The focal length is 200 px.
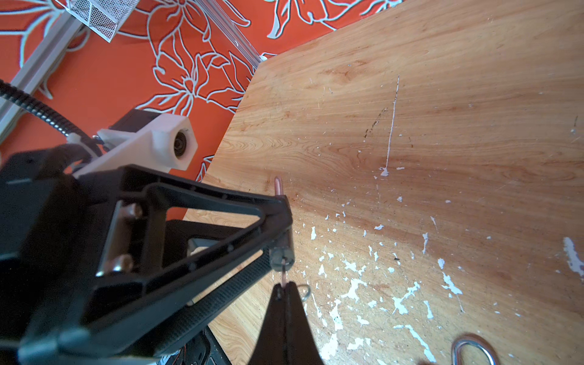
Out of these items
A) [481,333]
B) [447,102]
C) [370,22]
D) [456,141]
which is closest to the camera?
[481,333]

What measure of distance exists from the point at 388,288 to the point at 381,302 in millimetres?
17

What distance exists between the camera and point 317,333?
0.269 m

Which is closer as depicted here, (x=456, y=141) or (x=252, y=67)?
(x=456, y=141)

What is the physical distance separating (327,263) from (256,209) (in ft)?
0.778

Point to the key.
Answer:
[284,278]

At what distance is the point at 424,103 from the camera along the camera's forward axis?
0.305 m

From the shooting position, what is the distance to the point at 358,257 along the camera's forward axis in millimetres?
276

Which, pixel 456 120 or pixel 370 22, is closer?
pixel 456 120

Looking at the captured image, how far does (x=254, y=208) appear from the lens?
3.92 inches

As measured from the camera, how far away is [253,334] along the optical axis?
0.327 metres

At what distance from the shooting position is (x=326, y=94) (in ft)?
1.504

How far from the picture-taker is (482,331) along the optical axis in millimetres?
184

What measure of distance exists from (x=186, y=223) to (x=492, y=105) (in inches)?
14.03

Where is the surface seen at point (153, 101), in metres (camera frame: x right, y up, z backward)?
(-0.396, 0.209, -0.611)

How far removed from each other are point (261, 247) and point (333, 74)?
0.470 m

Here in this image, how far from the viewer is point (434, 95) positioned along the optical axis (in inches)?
11.85

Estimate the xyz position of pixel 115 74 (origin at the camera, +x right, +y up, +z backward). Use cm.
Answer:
(-45.4, 25.7, -54.6)
